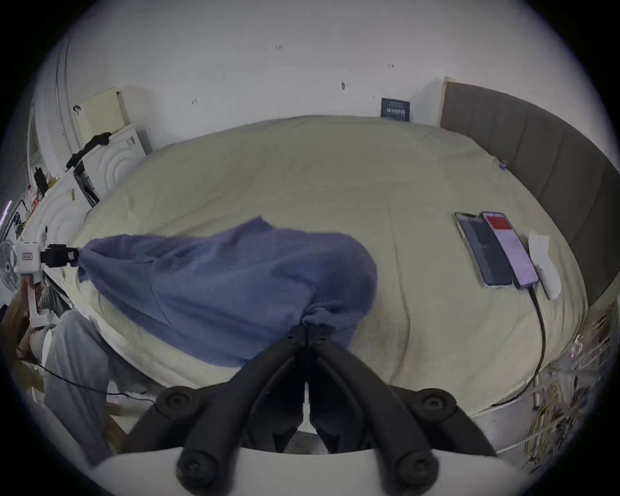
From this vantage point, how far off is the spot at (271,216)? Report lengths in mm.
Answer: 272mm
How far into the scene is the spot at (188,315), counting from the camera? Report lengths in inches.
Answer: 6in
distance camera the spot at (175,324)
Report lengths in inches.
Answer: 6in
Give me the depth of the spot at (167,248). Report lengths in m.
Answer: 0.23m
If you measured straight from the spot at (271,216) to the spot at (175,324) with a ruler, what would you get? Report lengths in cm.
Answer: 20cm
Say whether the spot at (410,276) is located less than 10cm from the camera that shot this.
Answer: No
